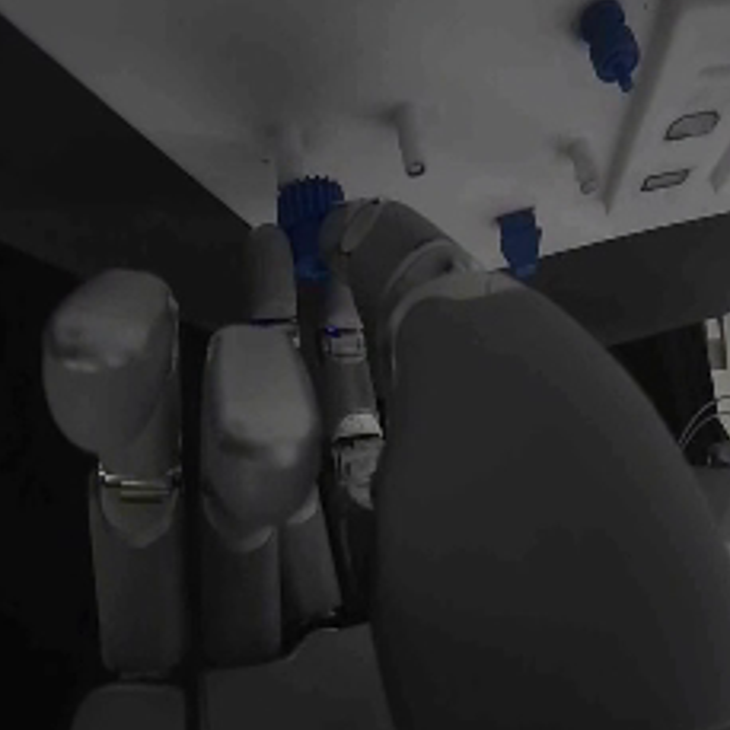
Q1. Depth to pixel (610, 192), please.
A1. roughly 17.9cm

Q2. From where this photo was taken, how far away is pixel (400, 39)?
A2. roughly 10.6cm

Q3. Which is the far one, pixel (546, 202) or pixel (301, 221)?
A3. pixel (546, 202)

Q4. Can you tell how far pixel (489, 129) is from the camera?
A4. roughly 14.4cm

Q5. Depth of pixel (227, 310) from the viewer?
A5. roughly 27.0cm

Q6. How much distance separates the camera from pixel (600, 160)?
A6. roughly 16.5cm

